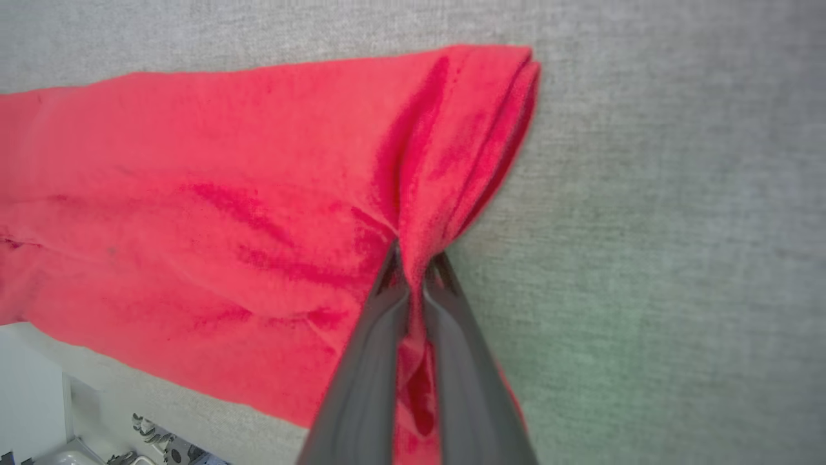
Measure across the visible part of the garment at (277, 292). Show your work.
Actual span ~ 14.5 cm
Edges: (258, 69), (288, 419)
Span in the image = sqrt((288 - 258)**2 + (419 - 69)**2) = 351 px
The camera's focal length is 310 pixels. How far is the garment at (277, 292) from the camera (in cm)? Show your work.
Depth = focal length * actual span / span in the image = 310 * 14.5 / 351 = 12.8 cm
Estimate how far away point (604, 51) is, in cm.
8.3
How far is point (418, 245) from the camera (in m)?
0.089
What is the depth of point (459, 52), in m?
0.087
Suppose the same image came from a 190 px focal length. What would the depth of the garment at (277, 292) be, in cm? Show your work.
Depth = focal length * actual span / span in the image = 190 * 14.5 / 351 = 7.8 cm
